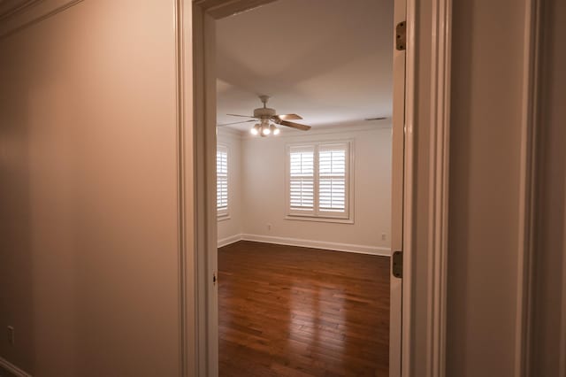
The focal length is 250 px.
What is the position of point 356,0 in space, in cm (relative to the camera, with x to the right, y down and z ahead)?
(43, -110, 148)

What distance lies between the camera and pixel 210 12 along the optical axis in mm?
1052

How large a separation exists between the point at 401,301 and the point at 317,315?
2.10 metres

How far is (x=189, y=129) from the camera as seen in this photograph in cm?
101

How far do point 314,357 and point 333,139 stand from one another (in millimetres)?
3881

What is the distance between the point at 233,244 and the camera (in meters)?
5.55

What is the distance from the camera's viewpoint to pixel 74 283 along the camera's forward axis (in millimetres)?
1394

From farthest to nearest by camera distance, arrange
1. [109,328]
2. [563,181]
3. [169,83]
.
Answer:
[109,328] → [169,83] → [563,181]

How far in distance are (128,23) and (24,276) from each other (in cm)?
167

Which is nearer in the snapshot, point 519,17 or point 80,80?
point 519,17

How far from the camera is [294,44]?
6.53 ft

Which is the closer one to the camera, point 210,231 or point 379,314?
point 210,231

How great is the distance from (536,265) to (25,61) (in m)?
2.53

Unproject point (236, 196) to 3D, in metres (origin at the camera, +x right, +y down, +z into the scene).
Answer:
(-1.06, 0.19, 5.77)

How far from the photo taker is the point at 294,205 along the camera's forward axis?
5.44 metres

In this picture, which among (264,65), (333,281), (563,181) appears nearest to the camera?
(563,181)

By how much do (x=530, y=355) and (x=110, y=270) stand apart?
63.3 inches

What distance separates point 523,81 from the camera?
0.61 m

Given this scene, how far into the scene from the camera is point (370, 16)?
164 centimetres

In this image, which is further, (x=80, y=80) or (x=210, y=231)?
(x=80, y=80)

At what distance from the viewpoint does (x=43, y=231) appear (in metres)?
1.48

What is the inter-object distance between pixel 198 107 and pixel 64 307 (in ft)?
4.64

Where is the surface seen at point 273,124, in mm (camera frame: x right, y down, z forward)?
(-129, -892, 3506)
